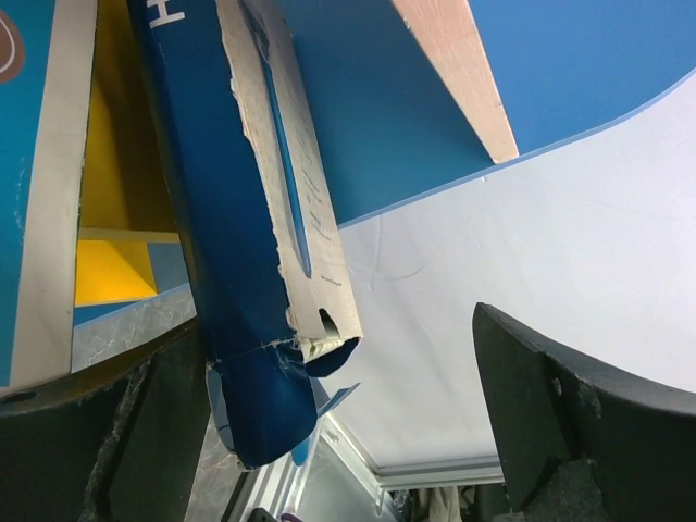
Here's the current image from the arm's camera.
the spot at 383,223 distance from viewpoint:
49.9 cm
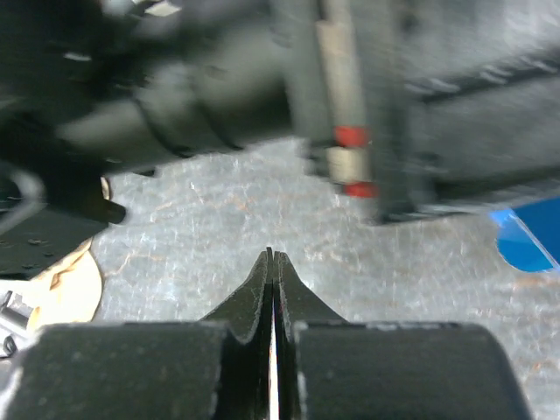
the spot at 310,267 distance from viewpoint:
48.2 cm
